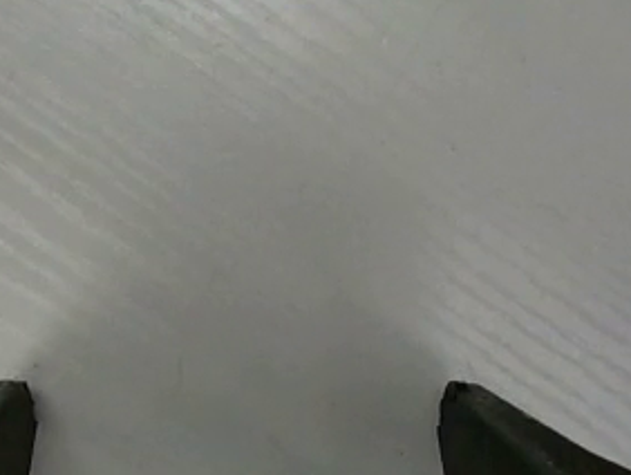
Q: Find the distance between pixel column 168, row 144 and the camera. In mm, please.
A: around 147 millimeters
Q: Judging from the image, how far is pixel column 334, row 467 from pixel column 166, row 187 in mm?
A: around 56 millimeters
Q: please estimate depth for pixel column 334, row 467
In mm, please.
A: around 153 millimeters
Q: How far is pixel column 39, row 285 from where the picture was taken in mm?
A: around 146 millimeters
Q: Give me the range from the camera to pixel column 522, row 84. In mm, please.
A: around 153 millimeters
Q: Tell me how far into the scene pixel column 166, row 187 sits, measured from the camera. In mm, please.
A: around 148 millimeters
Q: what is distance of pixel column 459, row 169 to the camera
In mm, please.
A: around 153 millimeters
